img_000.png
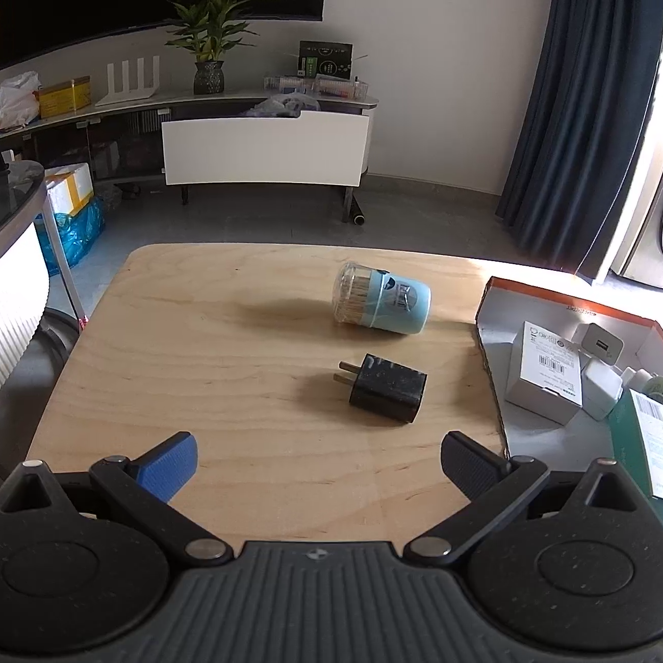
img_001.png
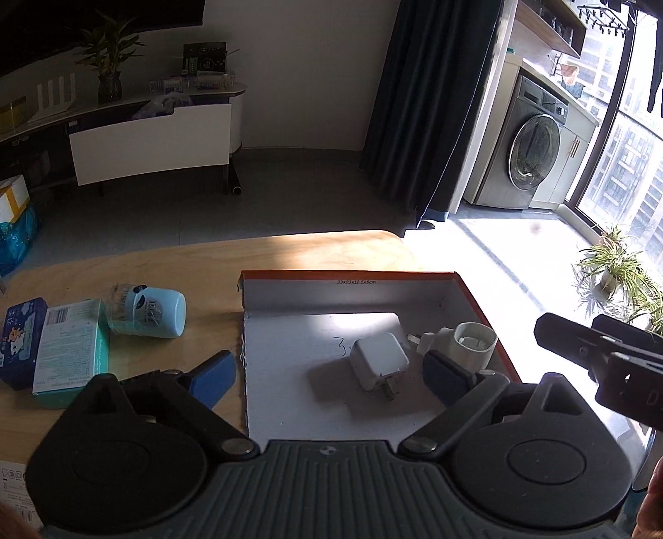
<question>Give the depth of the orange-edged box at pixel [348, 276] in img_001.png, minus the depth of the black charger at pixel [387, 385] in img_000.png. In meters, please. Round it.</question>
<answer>0.05 meters</answer>
